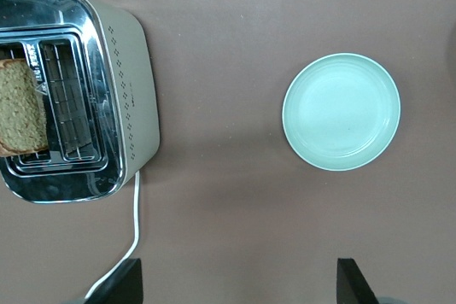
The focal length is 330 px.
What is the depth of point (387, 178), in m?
0.60
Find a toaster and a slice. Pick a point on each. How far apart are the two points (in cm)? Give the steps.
Toaster: pixel (83, 46), depth ≈ 36.3 cm
Slice: pixel (14, 110), depth ≈ 36.6 cm
Offset in the image plane ≈ 10.5 cm
Depth offset = 36.6 - 36.3 = 0.3 cm
Distance = √(offset in the image plane² + depth offset²) = √(10.5² + 0.3²) = 10.5 cm
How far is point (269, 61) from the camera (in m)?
0.55
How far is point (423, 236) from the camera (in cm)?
63.4
